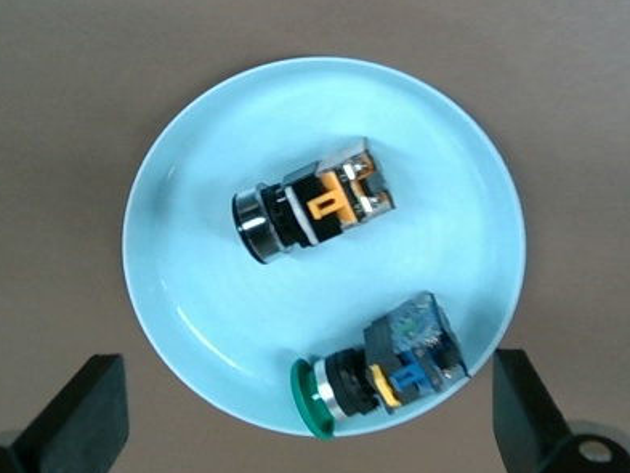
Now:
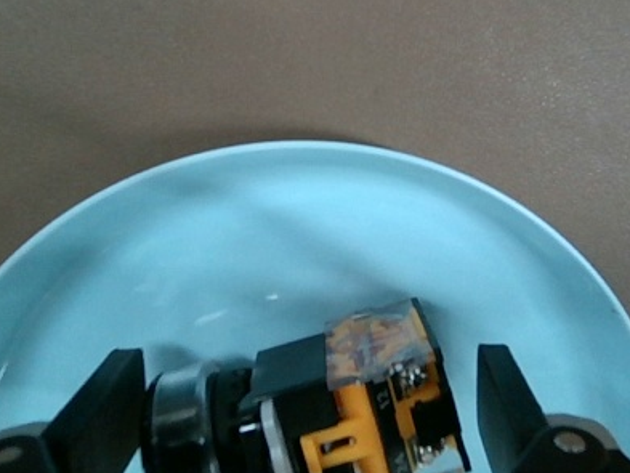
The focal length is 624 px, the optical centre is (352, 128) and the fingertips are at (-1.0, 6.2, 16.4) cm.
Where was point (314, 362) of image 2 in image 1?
[310, 169]
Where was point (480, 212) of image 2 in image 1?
[392, 84]
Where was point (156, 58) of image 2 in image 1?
[203, 32]
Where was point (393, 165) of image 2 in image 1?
[339, 65]
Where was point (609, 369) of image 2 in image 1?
[478, 159]
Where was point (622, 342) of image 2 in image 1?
[479, 143]
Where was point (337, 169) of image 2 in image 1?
[314, 72]
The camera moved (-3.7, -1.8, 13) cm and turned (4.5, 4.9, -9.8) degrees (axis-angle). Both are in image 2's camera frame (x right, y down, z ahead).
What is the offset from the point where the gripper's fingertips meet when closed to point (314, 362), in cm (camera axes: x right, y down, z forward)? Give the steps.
Match in image 1: (310, 169)
Lens distortion: small
Without the rotation = (310, 169) rotated by (-4.5, -4.9, 9.8) degrees = (245, 206)
Parallax in y = 206 - 362 = -156 px
Pixels from centre = 206 - 128 = 78 px
Depth = (focal length × move down - pixels from centre × move ahead) / parallax = (624 × (-1.8) - 78 × 13) / (-156) = (-1123.2 - 1014) / (-156) = -2137.2 / (-156) = 13.7 cm
Right of the camera = (x - centre x) × depth / focal length = (314 - 352) × 13.7 / 624 = -0.8 cm
Down from the camera = (y - centre y) × depth / focal length = (362 - 128) × 13.7 / 624 = 5.1 cm
From the fingertips = (right, down, depth) - fingertips = (-0.8, 5.1, 13.7) - (-1.0, 6.2, 16.4) = (0.2, -1.1, -2.7) cm
Between the fingers? maybe
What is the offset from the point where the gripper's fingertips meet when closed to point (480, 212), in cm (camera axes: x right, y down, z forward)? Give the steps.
Match in image 1: (392, 84)
Lens distortion: small
Without the rotation = (392, 84) rotated by (-4.5, -4.9, 9.8) degrees = (341, 136)
Parallax in x = 341 - 480 = -139 px
Pixels from centre = 341 - 352 = -11 px
Depth = (focal length × move right - pixels from centre × move ahead) / parallax = (624 × (-3.7) - (-11) × 13) / (-139) = (-2308.8 - (-143)) / (-139) = -2165.8 / (-139) = 15.6 cm
Right of the camera = (x - centre x) × depth / focal length = (480 - 352) × 15.6 / 624 = 3.2 cm
Down from the camera = (y - centre y) × depth / focal length = (212 - 128) × 15.6 / 624 = 2.1 cm
From the fingertips = (right, down, depth) - fingertips = (3.2, 2.1, 15.6) - (-1.0, 6.2, 16.4) = (4.2, -4.1, -0.8) cm
Between the fingers? no
